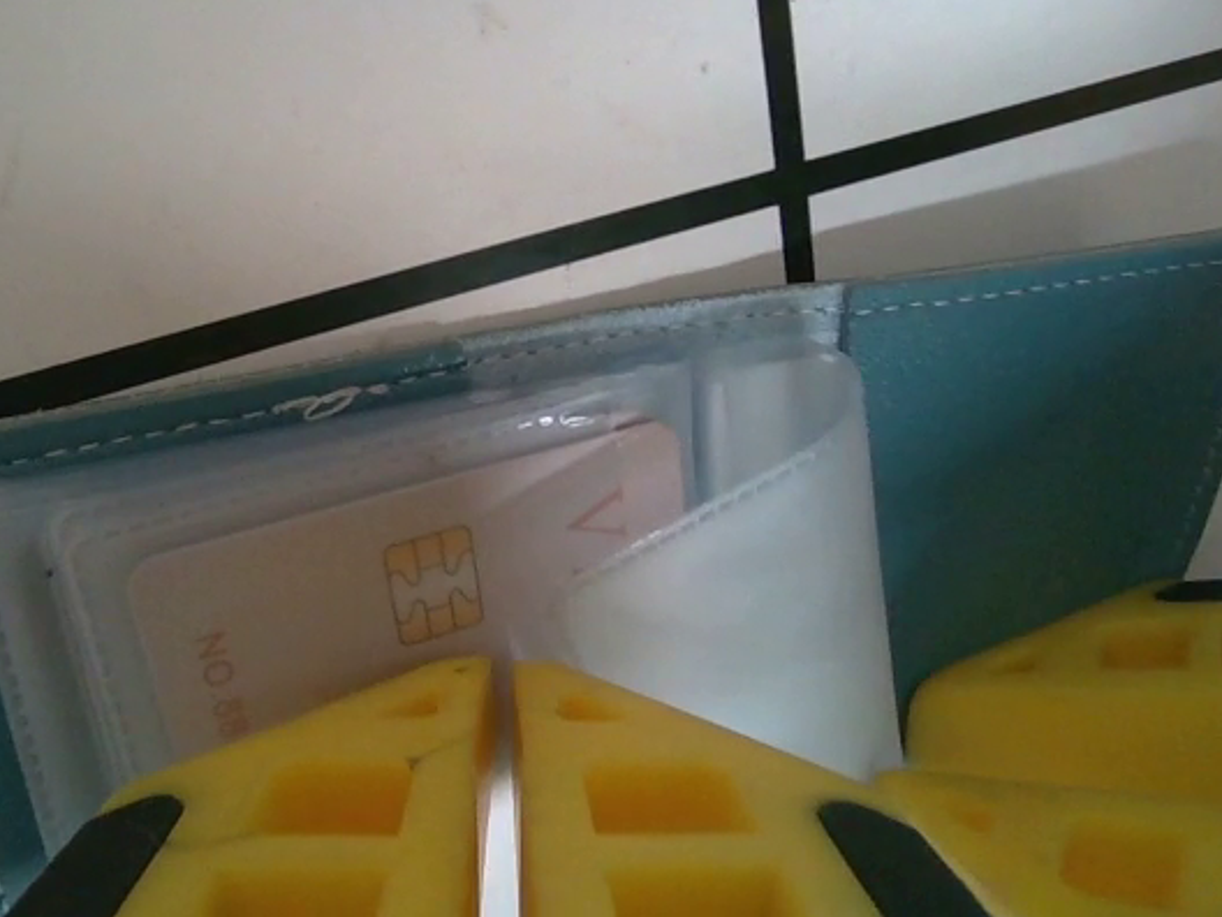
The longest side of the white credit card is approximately 2.1 inches.
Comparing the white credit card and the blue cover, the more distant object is the blue cover.
